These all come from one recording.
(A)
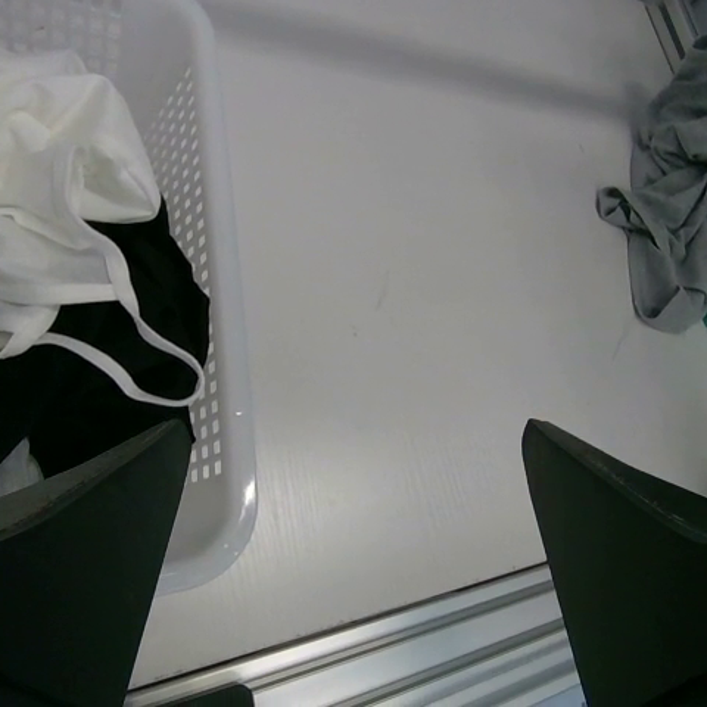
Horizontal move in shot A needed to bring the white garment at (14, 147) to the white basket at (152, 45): right.
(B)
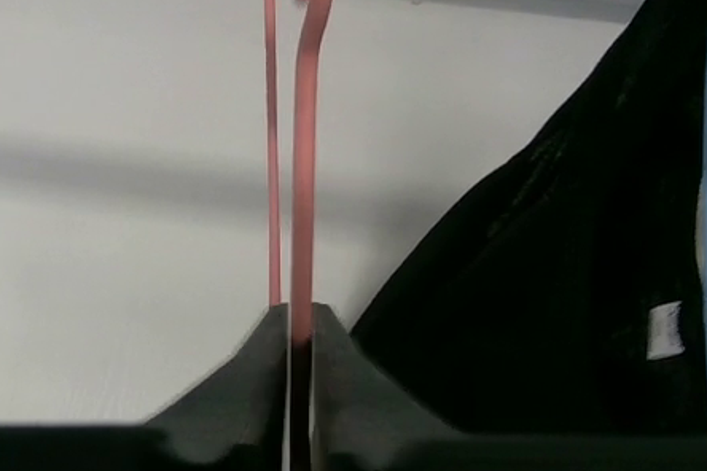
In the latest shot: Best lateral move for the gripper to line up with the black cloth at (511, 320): right.
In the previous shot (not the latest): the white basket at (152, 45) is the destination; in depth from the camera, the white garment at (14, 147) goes farther
